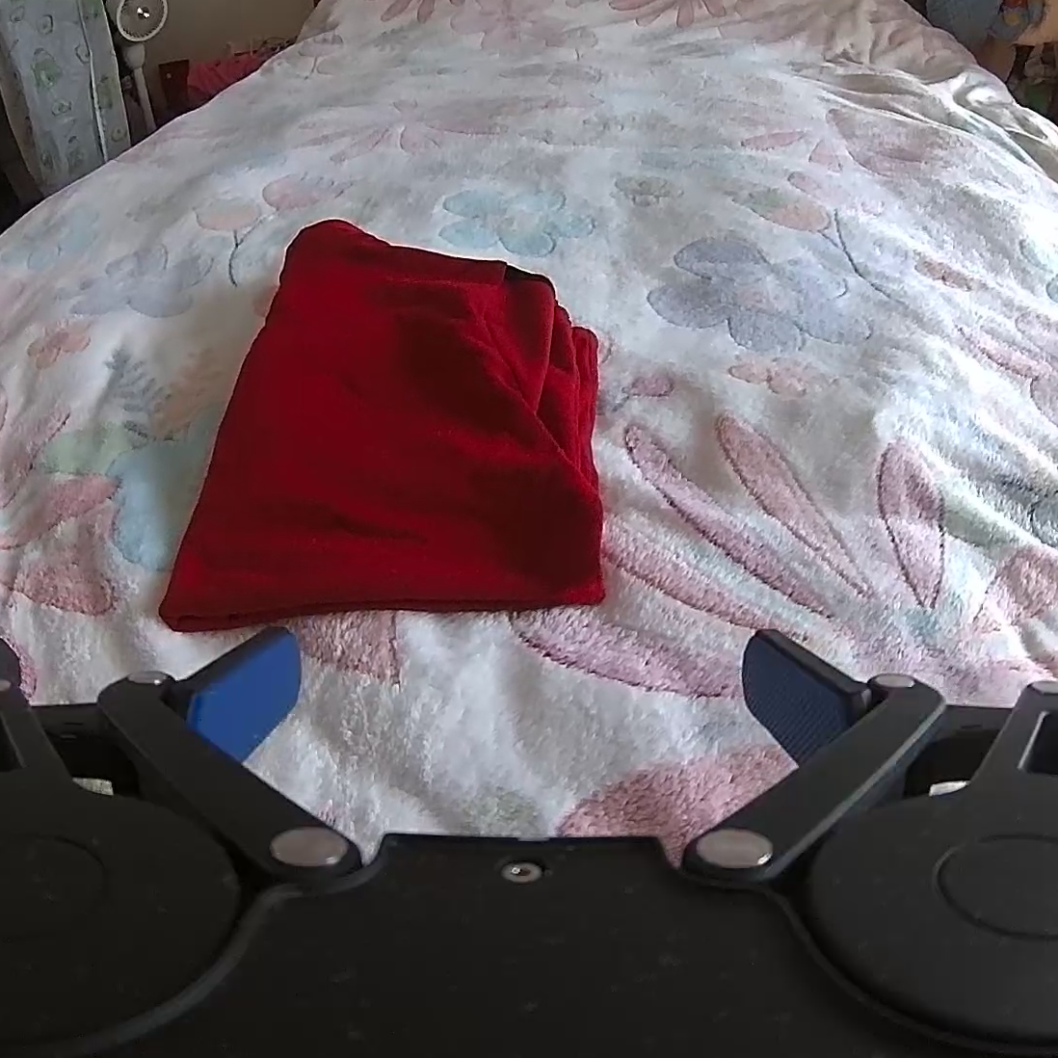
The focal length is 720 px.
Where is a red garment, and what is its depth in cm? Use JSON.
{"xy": [403, 453], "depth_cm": 37.0}
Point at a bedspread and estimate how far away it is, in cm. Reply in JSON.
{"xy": [933, 409], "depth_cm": 40.8}
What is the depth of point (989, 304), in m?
0.517
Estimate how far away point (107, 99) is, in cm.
148.0
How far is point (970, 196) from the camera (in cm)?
66.5
